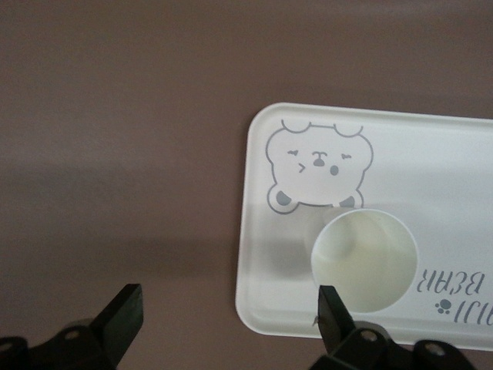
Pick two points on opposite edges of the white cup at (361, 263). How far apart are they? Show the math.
True span ≈ 9.4 cm
Edge pixels: (361, 209), (361, 312)
Apparent span = 312 − 209 = 103 px
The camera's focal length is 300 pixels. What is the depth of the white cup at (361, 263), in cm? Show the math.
Depth = focal length × true span / apparent span = 300 × 9.4 / 103 = 27.4 cm
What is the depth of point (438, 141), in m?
0.287
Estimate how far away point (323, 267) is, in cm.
29.3
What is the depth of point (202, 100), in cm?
28.6
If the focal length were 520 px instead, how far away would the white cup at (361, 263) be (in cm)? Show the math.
Depth = focal length × true span / apparent span = 520 × 9.4 / 103 = 47.5 cm
